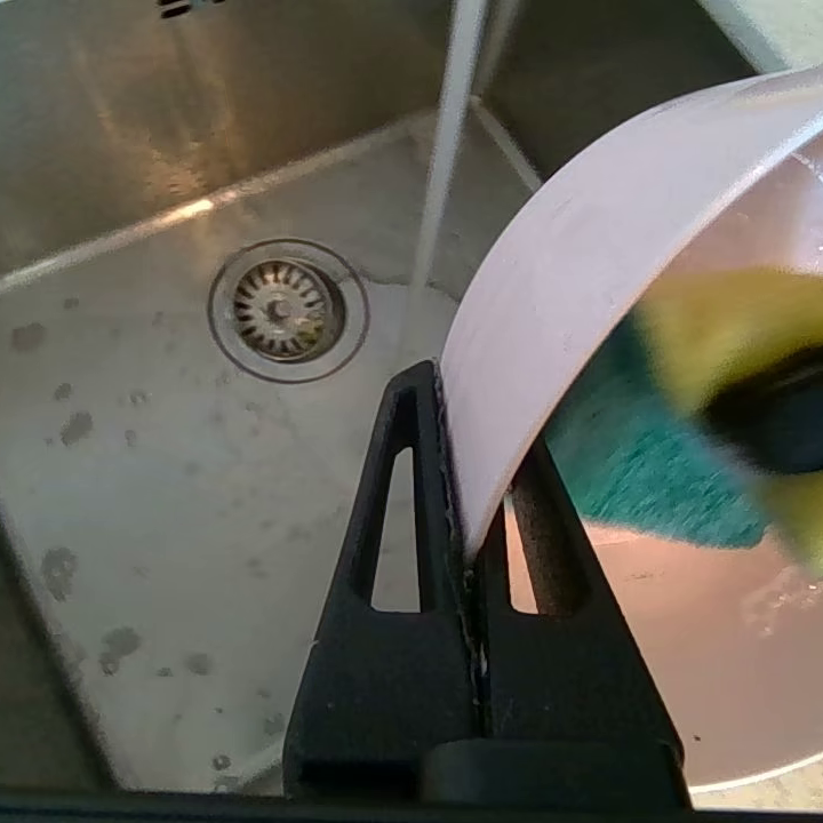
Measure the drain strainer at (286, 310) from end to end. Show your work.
True span: about 11.7 cm
Endpoints: (209, 310), (366, 310)
Span in pixels = 366 - 209 = 157 px
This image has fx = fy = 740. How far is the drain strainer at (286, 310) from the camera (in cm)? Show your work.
Depth = focal length * true span / span in pixels = 740 * 11.7 / 157 = 55.1 cm
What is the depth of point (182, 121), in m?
0.480
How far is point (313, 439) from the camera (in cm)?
53.4
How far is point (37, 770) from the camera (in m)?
0.354
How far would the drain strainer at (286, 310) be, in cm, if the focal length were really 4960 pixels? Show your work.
Depth = focal length * true span / span in pixels = 4960 * 11.7 / 157 = 369.6 cm
